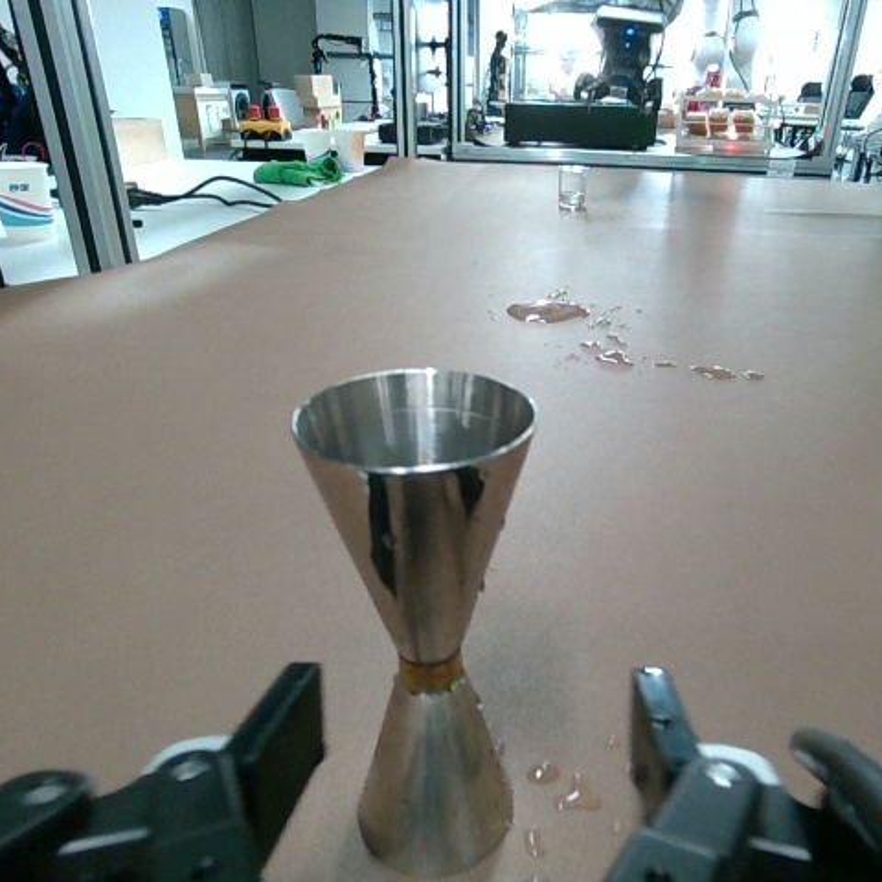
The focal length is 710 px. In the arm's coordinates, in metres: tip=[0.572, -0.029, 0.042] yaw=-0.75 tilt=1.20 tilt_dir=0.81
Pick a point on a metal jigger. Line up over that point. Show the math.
Metal jigger: at (434, 500)
Where the gripper would land: (475, 718)
Error right in the picture ~ -0.005 m
Error up in the picture ~ -0.013 m, after correcting for the viewing angle (in raw pixels, the point is above the landing spot)
Picture right, in the arm's axes = (cos(yaw), sin(yaw)) = (cos(-0.75), sin(-0.75)) = (0.732, -0.682)
Picture up, in the arm's axes = (-sin(yaw), cos(yaw)) = (0.682, 0.732)
Move = error right * picture right + error up * picture up = -0.005 * (0.732, -0.682) + (-0.013) * (0.682, 0.732) = (-0.013, -0.006) m
Goal = tip + move = (0.572, -0.029) + (-0.013, -0.006) = (0.559, -0.035) m
Distance to move = sqrt((-0.013)**2 + (-0.006)**2) = 0.014 m
Lined up before moving (within 0.02 m)? 0.014 < 0.02, so yes
